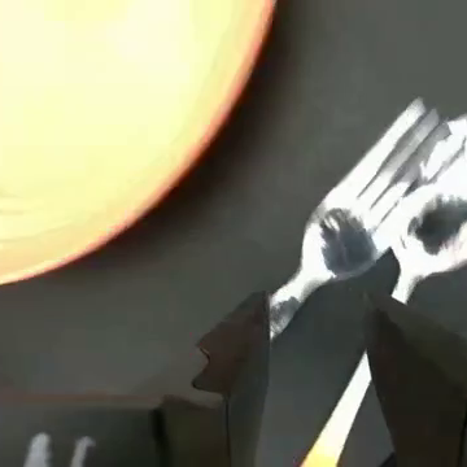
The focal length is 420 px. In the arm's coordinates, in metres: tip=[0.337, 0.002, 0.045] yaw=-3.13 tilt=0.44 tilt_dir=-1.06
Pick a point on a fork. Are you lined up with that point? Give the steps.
Fork: pixel (357, 221)
Where the gripper would land: (331, 287)
Gap right in the picture ≈ 0.009 m
Gap up in the picture ≈ 0.025 m
Picture right, in the arm's axes = (cos(yaw), sin(yaw)) = (cos(-3.13), sin(-3.13)) = (-1.000, -0.012)
Picture up, in the arm's axes = (-sin(yaw), cos(yaw)) = (0.012, -1.000)
Move = gap right · picture right + gap up · picture up = 0.009 · (-1.000, -0.012) + 0.025 · (0.012, -1.000) = (-0.009, -0.025) m
New position = tip + move = (0.337, 0.002) + (-0.009, -0.025) = (0.328, -0.023) m
Length of the move = √((-0.009)² + (-0.025)²) = 0.027 m
Lined up (within 0.02 m)? 0.027 ≥ 0.02, so no
